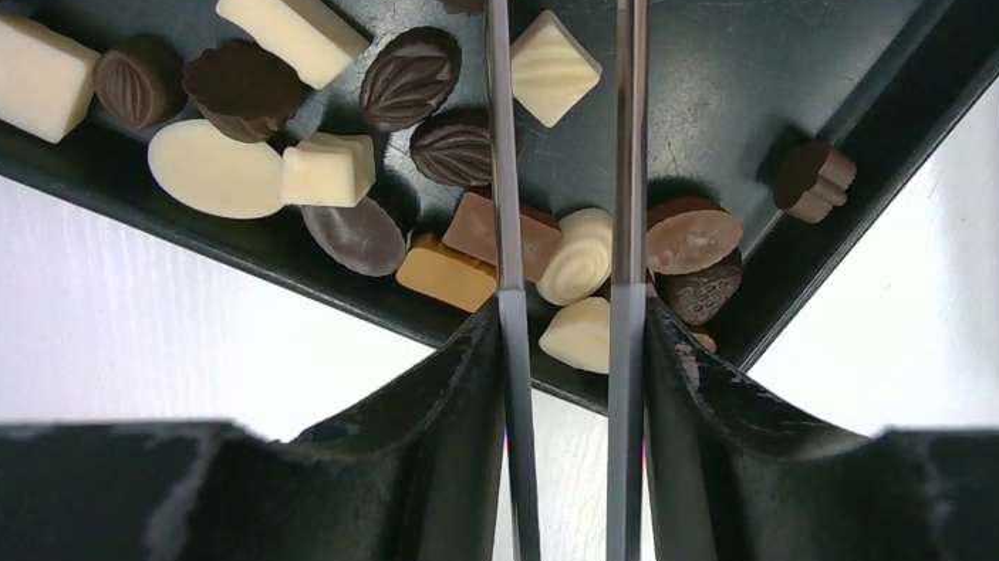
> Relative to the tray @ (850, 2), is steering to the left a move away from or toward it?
away from
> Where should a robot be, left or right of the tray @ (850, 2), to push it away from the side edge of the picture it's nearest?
right
